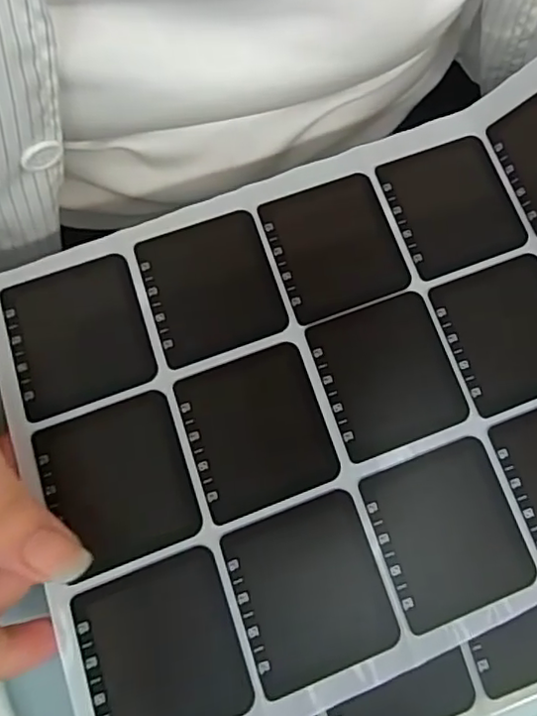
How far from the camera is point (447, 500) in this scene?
21.5 centimetres

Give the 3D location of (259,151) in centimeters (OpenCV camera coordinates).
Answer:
(-0.3, -10.9, 31.0)

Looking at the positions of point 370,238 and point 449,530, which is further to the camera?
point 370,238

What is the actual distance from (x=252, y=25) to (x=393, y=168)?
80mm

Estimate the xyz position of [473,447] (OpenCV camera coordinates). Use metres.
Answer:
(0.078, 0.033, 0.216)

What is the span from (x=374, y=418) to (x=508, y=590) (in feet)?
0.252

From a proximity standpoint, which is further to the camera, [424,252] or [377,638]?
[424,252]

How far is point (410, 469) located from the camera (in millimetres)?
219

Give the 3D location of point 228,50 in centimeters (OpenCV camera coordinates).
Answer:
(-1.5, -12.8, 24.3)

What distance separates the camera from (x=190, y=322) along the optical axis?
24.3 centimetres

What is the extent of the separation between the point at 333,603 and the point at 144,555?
0.226ft

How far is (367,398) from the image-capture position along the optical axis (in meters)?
0.227

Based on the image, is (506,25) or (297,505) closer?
(297,505)

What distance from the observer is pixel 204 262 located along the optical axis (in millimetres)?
247

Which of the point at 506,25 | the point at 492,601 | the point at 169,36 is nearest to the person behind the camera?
the point at 492,601

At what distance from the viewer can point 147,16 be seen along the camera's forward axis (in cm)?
22.1

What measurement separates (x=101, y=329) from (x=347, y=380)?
0.098 meters

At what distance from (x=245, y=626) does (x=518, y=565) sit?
98 millimetres

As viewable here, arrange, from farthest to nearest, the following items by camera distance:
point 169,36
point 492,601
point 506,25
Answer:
point 506,25
point 169,36
point 492,601

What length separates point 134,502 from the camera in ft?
0.761

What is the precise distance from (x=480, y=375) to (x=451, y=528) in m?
0.057

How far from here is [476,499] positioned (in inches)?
8.41

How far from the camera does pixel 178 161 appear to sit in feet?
1.032
